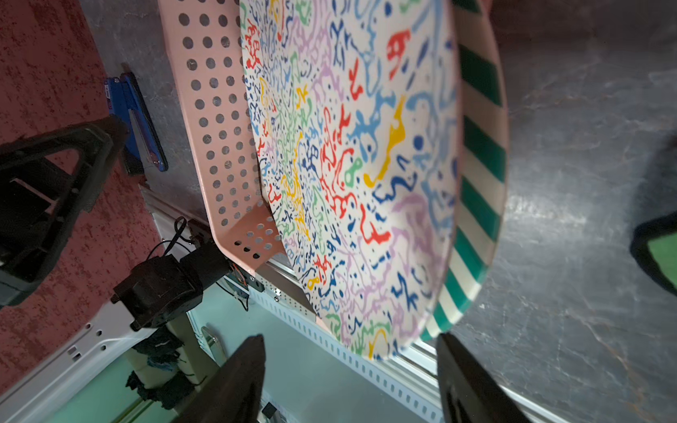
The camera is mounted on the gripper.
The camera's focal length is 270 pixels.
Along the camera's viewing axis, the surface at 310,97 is 6.2 inches out.
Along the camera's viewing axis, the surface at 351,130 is 4.8 inches out.
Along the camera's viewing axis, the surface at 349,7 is 4.1 inches out.
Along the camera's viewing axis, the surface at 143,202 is 26.4 inches out.
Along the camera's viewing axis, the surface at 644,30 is 4.7 inches out.
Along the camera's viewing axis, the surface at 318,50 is 5.3 inches out.
